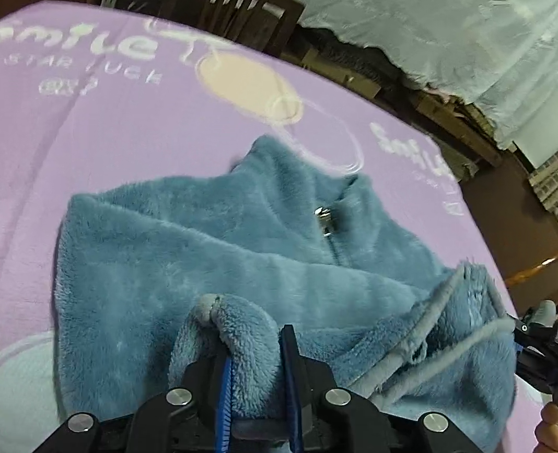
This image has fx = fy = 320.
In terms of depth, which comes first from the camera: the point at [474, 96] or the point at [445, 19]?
the point at [445, 19]
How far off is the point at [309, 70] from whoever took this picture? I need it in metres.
about 1.09 m
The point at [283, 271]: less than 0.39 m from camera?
yes
